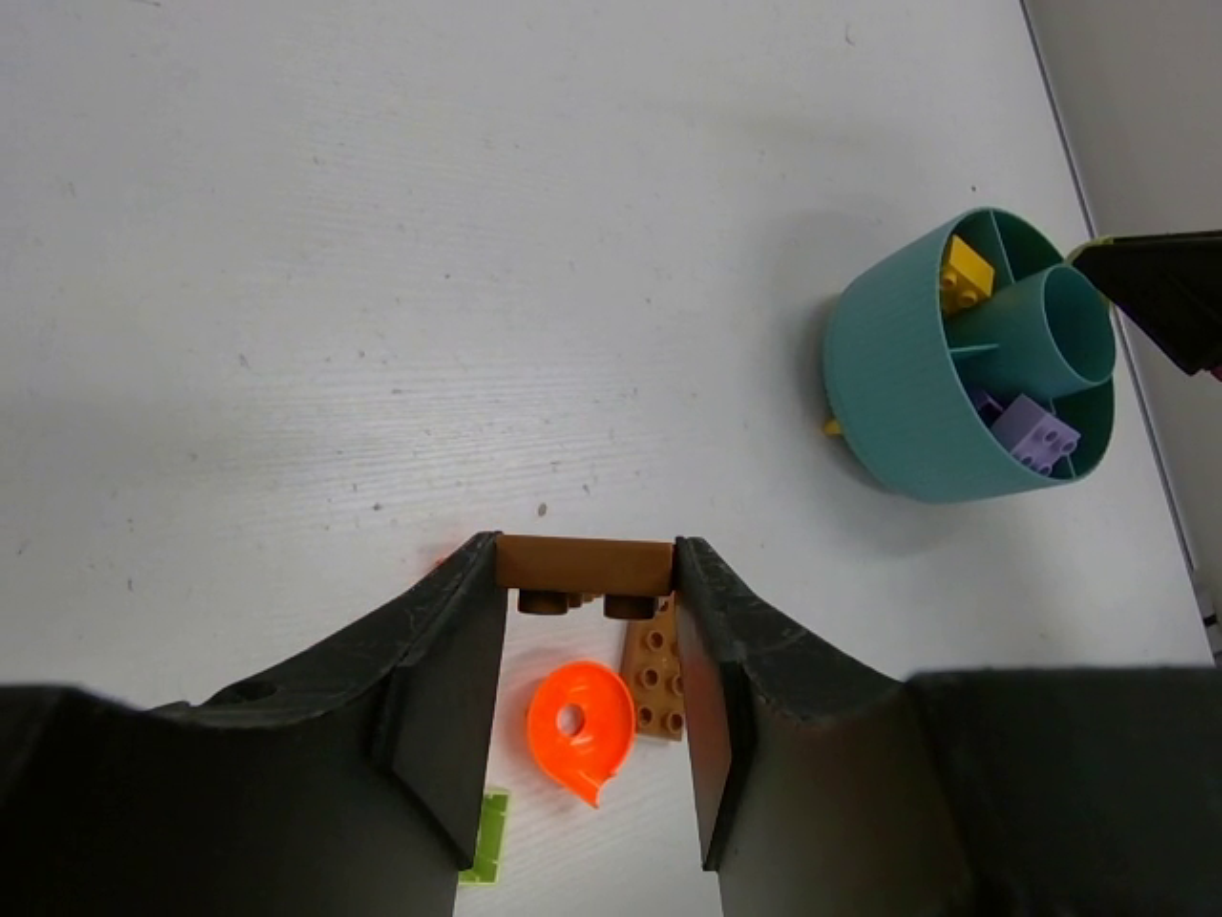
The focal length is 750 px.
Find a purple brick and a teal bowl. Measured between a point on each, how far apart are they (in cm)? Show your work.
Purple brick: at (1028, 430), depth ≈ 34.6 cm
Teal bowl: at (892, 371), depth ≈ 36.2 cm
Offset across the image ≈ 6.5 cm
Depth offset = 36.2 - 34.6 = 1.6 cm
Total distance = √(offset across the image² + depth offset²) = √(6.5² + 1.6²) = 6.7 cm
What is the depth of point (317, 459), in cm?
28.3
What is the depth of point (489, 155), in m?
0.351
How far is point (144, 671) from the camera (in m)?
0.241
